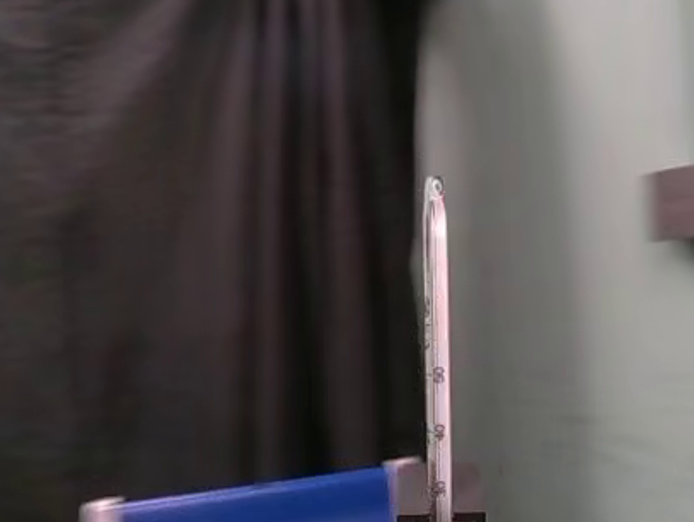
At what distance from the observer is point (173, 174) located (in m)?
1.297

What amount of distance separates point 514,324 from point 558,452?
0.231m

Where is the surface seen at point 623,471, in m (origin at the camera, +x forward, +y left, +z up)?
(0.944, -0.397, -0.303)

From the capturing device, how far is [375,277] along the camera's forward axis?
1.017m

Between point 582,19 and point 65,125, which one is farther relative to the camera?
point 65,125

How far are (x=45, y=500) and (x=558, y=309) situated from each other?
0.979 meters

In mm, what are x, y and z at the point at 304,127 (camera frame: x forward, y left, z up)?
(1120, 70, 223)

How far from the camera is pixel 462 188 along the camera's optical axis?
133.5 centimetres

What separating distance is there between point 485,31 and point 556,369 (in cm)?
62.2

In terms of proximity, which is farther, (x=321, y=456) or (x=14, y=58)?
(x=14, y=58)

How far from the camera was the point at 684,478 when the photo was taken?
83.6 centimetres

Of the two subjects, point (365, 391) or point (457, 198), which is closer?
point (365, 391)

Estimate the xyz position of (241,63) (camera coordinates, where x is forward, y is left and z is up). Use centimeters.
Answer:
(128.0, 19.9, 37.4)

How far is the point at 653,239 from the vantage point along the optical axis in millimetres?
819

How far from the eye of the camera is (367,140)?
1.036 metres

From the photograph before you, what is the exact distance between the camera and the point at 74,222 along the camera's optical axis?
1.283 meters

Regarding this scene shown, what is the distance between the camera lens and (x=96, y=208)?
1.285 metres

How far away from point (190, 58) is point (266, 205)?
34.5 cm

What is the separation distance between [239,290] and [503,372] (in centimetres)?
50.9

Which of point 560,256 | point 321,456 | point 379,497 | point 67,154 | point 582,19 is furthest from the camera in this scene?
point 67,154

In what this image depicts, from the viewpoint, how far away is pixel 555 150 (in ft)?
3.423

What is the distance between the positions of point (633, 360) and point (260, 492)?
55.4cm

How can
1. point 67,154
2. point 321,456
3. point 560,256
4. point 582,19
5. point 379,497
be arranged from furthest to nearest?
point 67,154
point 321,456
point 560,256
point 582,19
point 379,497
